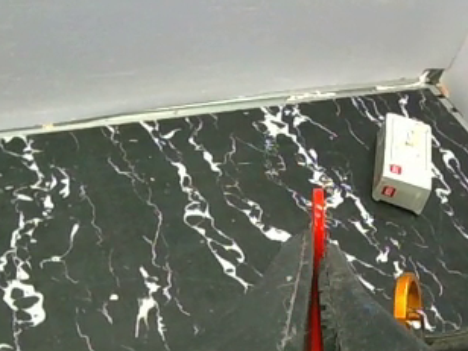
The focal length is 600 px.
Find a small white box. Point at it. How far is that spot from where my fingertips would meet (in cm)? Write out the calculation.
Where the fingertips would meet: at (314, 259), depth ≈ 14.9 cm
Small white box: at (401, 170), depth ≈ 61.4 cm
Forward = object depth - fingertip depth = 61.4 - 14.9 = 46.5 cm
Right of the fingertips ≈ 8.4 cm
Down from the fingertips ≈ -3.2 cm
Total distance = √(forward² + right² + down²) = √(46.5² + 8.4² + (-3.2)²) = 47.4 cm
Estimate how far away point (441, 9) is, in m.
0.765
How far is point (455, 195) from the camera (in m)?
0.668
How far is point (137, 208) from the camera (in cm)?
52.9
